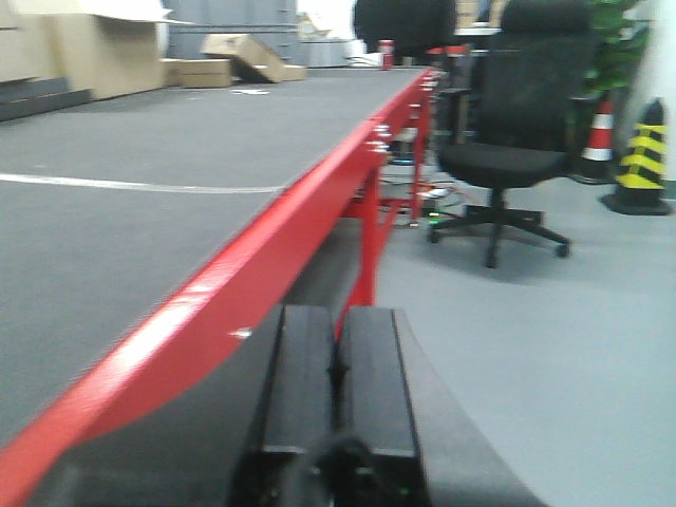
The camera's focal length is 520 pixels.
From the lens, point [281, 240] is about 2.1 ft away.
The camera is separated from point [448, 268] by 7.7 ft.
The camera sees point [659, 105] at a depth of 9.1 ft.
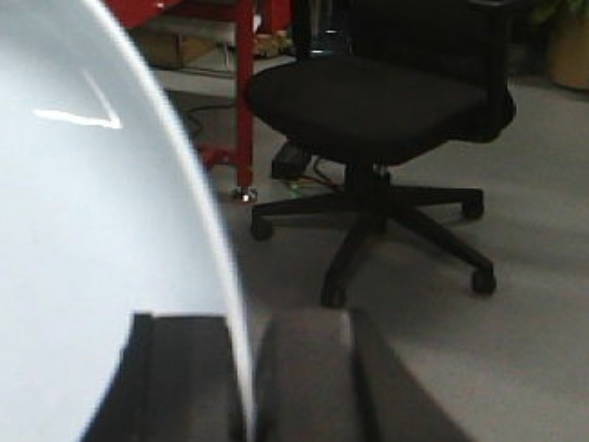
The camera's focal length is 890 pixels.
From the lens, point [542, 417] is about 5.7 ft away.
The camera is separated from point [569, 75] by 10.3 ft.
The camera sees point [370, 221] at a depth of 7.0 ft.
